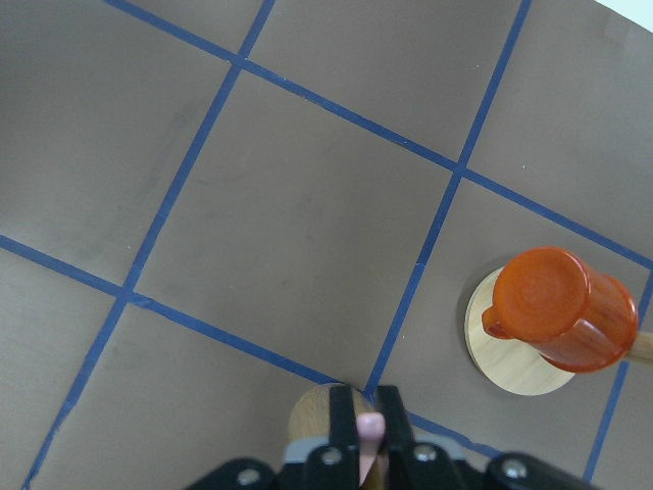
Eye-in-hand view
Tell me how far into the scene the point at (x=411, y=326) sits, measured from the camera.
45.0cm
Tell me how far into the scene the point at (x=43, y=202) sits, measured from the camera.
41.3cm
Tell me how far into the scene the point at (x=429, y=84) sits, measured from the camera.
47.0cm
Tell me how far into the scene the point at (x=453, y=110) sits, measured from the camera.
47.1cm
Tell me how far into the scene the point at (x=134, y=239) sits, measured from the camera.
42.1cm
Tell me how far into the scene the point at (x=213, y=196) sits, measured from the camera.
43.4cm
